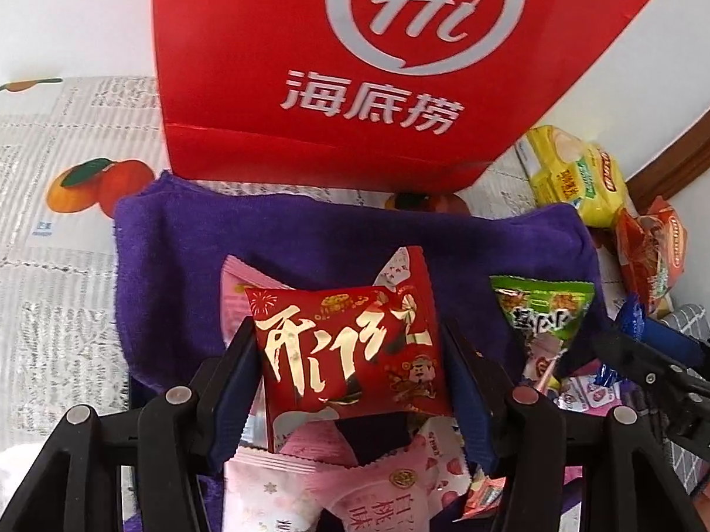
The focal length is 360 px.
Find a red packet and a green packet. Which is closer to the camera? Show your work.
Red packet: pixel (342, 353), depth ≈ 9.7 cm
Green packet: pixel (533, 306), depth ≈ 21.7 cm
Compare the depths: 9.7 < 21.7
Closer: red packet
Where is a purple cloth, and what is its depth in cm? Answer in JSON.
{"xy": [176, 232], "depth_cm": 17.2}
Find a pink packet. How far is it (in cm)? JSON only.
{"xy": [270, 512], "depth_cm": 11.4}
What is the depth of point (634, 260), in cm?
30.1
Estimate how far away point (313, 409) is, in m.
0.092
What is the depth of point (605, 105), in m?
0.339
